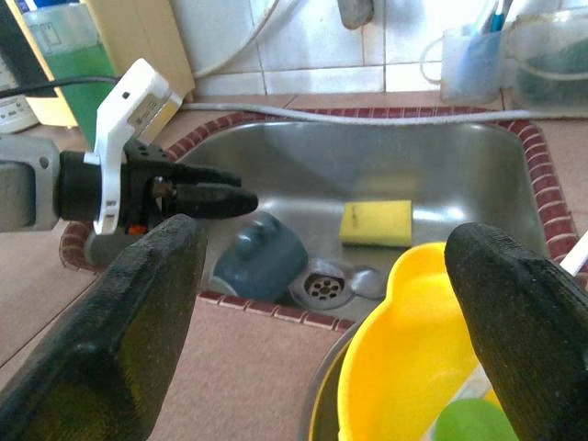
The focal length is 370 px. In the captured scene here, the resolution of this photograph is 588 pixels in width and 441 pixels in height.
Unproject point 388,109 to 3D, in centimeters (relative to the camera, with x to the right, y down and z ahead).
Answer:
(12.0, -13.6, 47.4)

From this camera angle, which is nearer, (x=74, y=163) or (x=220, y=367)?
(x=220, y=367)

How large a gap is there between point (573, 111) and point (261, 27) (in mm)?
403

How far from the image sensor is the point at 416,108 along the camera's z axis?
0.463m

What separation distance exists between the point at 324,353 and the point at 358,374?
0.076 metres

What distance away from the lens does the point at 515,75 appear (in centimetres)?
38.6

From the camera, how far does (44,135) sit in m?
0.607

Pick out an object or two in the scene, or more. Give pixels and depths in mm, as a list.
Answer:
- blue-grey mug [265,259]: 419 mm

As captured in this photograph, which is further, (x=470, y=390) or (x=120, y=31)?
(x=120, y=31)

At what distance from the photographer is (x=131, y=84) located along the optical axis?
22.6 cm

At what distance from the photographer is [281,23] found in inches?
20.84

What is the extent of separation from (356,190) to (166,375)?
0.483 meters

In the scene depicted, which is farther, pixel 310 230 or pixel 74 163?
pixel 310 230

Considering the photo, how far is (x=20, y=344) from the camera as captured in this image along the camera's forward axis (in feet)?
0.782

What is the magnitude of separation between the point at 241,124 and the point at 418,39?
10.41 inches

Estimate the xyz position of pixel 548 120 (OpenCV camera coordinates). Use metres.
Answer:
(0.262, -0.098, 0.379)

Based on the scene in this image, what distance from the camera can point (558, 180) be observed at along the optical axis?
11.66 inches

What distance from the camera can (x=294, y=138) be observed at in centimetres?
52.6
